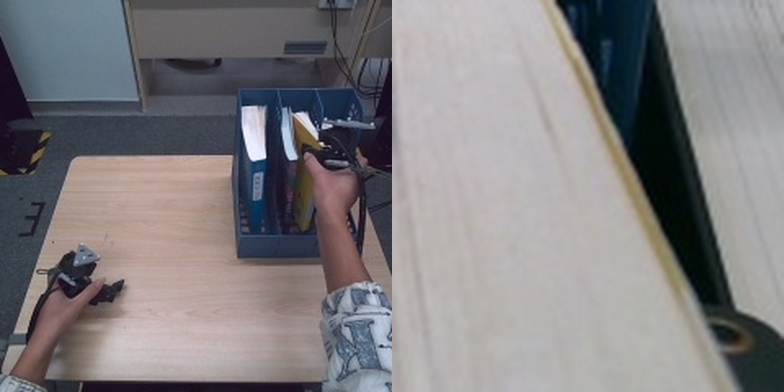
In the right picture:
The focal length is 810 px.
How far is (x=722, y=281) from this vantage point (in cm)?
10.4

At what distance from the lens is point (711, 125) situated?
0.400ft

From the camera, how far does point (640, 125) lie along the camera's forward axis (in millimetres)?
127

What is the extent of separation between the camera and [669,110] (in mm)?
120

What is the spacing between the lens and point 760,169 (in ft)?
0.386

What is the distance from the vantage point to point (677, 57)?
130 mm

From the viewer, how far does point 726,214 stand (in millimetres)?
112

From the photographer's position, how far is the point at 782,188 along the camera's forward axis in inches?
4.57
